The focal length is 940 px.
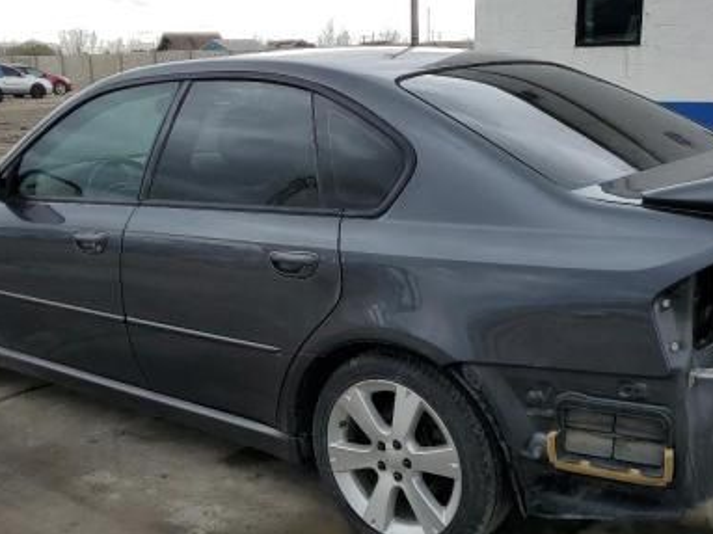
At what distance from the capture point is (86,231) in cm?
366

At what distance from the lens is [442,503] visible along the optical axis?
9.52ft

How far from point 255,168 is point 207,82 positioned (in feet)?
1.50

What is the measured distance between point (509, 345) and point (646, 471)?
48cm

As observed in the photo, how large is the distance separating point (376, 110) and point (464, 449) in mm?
1078

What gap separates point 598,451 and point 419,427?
0.60 meters

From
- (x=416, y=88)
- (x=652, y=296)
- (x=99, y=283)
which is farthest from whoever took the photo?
(x=99, y=283)

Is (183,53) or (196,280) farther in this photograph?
(183,53)

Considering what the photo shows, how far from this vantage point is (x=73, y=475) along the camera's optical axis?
3683 mm

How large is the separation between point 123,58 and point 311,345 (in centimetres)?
5827

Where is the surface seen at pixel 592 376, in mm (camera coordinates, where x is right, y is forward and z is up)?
(613, 2416, -285)

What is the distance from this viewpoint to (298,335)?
300 centimetres

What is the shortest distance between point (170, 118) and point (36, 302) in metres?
1.03

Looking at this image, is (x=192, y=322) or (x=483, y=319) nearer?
(x=483, y=319)

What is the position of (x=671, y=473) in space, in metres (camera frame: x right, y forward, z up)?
(0.80, 2.35, -0.52)

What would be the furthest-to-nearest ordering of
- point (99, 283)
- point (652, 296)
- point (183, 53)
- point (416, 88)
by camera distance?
1. point (183, 53)
2. point (99, 283)
3. point (416, 88)
4. point (652, 296)

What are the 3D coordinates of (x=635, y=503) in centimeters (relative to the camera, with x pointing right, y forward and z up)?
(75, 247, -63)

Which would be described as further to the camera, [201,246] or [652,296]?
[201,246]

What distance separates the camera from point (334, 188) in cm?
300

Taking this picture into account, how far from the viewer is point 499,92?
3.18m

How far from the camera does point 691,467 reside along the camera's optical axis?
235cm

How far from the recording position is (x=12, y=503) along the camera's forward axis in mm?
3472

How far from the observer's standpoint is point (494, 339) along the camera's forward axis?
2.56m
